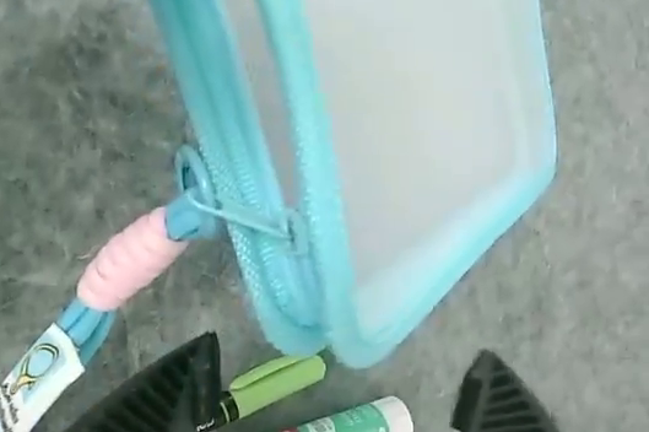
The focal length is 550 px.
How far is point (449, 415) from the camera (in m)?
0.250
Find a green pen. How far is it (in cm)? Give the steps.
Pixel: (279, 378)
Opposite edges: (249, 371), (265, 406)
Size in pixels = √((265 − 249)² + (406 − 371)²) = 38 px
Real size ≈ 1.5 cm
Depth = focal length × real size / size in pixels = 550 × 1.5 / 38 = 21.7 cm
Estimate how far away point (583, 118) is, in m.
0.293
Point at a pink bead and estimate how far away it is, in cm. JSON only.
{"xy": [140, 252], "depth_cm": 13.7}
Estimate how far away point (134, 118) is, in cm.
20.3
